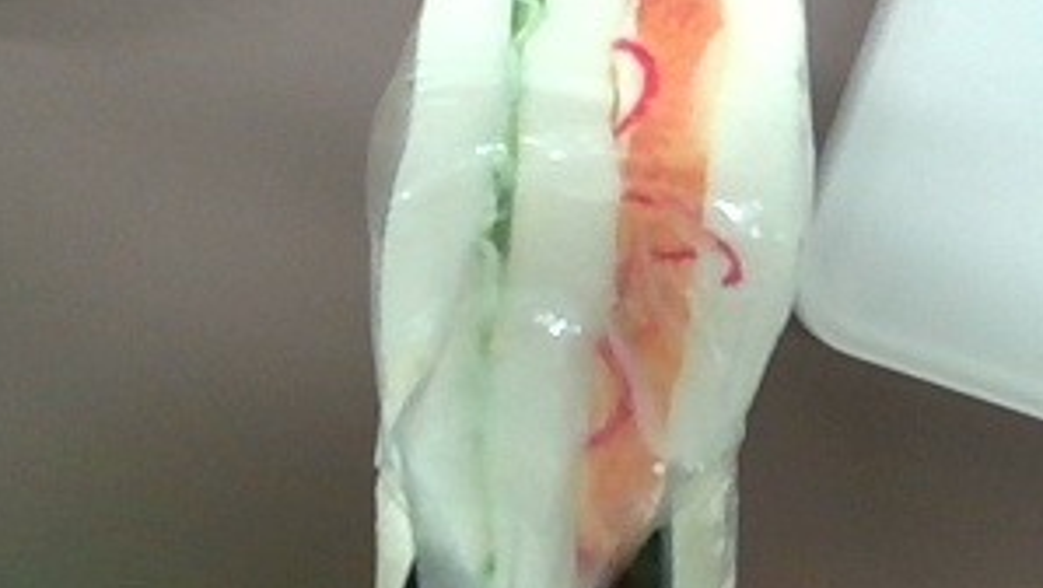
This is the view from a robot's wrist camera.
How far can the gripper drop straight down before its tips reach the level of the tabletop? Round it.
36 cm

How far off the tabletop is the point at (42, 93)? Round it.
0 cm

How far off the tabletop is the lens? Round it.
51 cm

